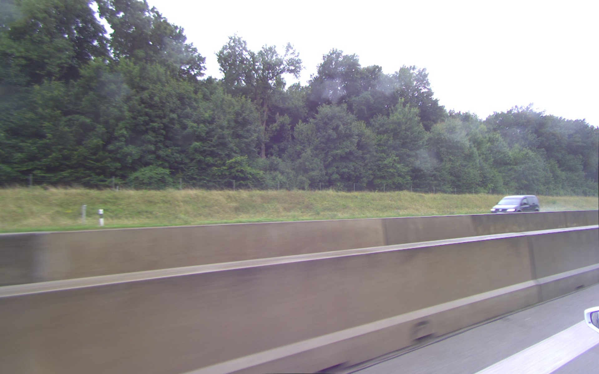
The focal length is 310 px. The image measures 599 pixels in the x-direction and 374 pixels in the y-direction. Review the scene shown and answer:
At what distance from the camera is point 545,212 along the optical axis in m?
11.2

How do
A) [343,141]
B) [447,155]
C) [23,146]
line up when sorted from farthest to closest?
[447,155] > [343,141] > [23,146]

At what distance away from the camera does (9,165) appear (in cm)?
2810

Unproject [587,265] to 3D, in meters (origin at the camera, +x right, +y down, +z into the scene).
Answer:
(4.90, 1.26, 5.27)

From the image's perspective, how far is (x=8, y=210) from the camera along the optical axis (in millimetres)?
19203

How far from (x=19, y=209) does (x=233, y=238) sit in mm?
22285

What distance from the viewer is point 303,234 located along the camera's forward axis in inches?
231

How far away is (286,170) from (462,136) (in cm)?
3680

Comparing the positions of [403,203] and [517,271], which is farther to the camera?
[403,203]

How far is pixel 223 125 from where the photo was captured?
3756 centimetres

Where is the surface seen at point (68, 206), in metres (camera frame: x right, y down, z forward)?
(-16.07, 1.14, 21.19)

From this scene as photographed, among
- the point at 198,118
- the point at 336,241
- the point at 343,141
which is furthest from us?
the point at 343,141

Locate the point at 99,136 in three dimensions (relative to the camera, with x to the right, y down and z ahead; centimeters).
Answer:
(-2046, -520, 3113)

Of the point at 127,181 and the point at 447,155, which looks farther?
the point at 447,155

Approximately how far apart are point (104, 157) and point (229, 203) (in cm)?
1544

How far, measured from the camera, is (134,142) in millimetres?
33866

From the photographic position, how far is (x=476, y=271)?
12.1 feet

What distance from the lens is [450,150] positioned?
5993 centimetres

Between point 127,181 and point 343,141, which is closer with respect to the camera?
point 127,181

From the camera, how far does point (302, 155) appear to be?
44.8 metres

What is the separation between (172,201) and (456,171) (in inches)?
2160

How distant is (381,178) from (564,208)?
129 ft

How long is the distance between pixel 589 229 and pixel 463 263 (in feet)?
13.1
